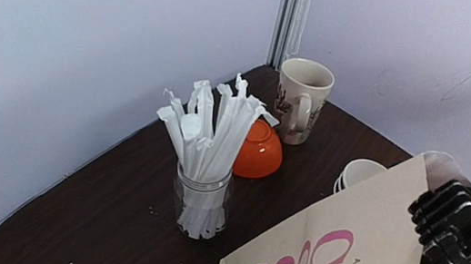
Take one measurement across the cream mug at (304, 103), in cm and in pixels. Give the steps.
Actual size ≈ 8.0 cm
Endpoints: (277, 91), (320, 111)
Size in the image = √((320 − 277)² + (111 − 91)²) = 47 px
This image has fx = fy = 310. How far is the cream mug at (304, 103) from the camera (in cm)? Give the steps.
Distance = focal length × actual size ÷ size in the image = 310 × 8.0 ÷ 47 = 52.8 cm
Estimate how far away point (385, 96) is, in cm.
65.0
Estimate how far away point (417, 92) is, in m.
0.593
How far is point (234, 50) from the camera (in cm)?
63.6
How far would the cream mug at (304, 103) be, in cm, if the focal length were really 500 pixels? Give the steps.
Distance = focal length × actual size ÷ size in the image = 500 × 8.0 ÷ 47 = 85.1 cm
